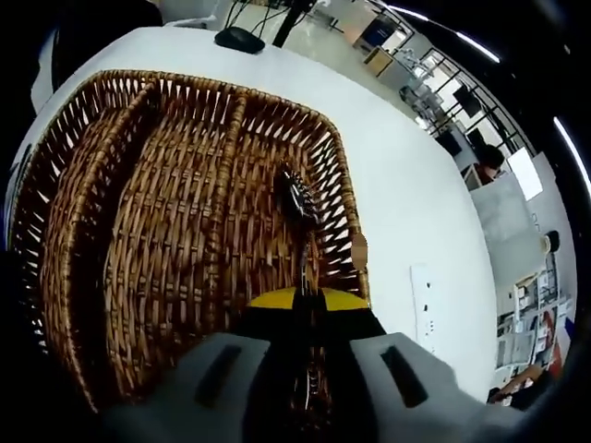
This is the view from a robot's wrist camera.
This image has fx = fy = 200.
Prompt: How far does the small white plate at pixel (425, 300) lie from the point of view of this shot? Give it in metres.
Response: About 0.194 m.

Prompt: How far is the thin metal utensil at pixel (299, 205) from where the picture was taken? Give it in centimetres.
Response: Roughly 14.1 cm.

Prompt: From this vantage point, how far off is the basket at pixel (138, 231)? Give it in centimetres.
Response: Estimated at 9.2 cm.

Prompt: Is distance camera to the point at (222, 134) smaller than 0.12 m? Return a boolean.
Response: false

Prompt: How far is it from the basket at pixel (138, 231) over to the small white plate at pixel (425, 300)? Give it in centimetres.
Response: Best guess: 30.0 cm.

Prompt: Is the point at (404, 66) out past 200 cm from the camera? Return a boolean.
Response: true

